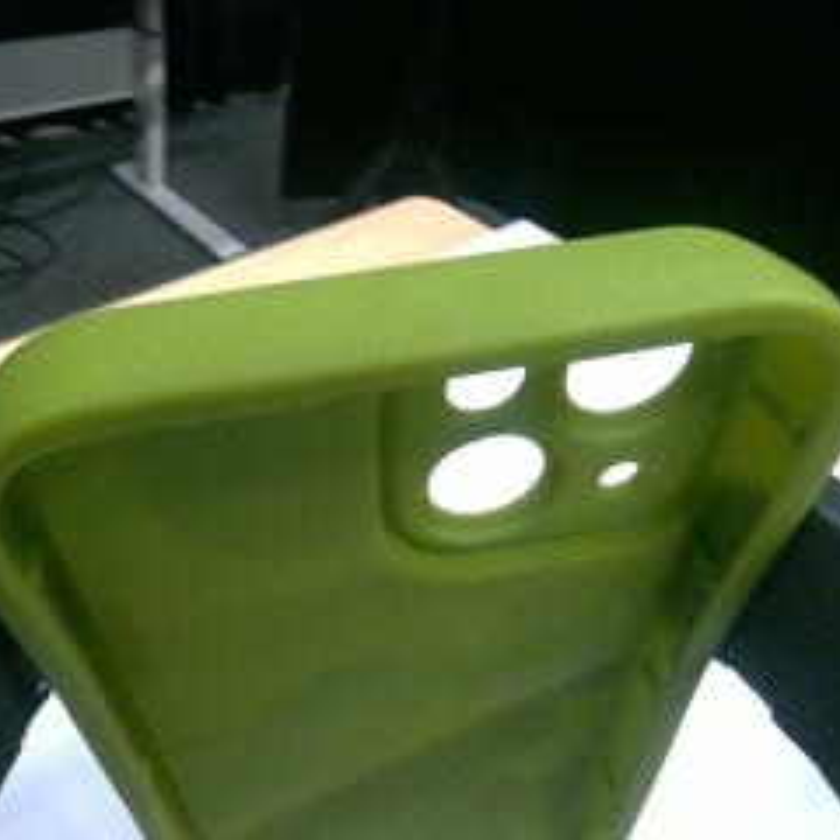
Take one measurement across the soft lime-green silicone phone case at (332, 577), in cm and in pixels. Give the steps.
Real size ≈ 7.5 cm
Endpoints: (12, 626), (805, 507)
Apparent size = √((805 - 12)² + (626 - 507)²) = 802 px
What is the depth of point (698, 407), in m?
0.079
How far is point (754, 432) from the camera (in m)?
0.075
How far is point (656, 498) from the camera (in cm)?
8.6
